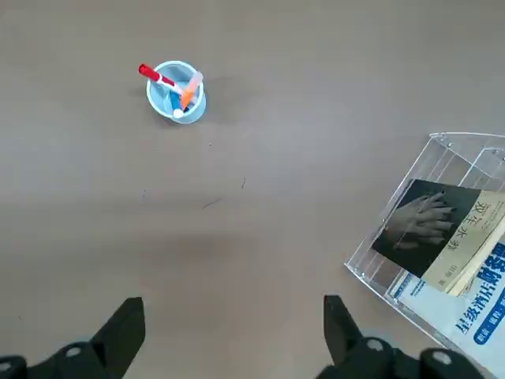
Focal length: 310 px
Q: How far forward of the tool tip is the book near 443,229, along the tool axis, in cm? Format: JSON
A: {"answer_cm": 32.1}
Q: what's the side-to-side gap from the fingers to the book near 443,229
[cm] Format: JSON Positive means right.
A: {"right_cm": 30.6}
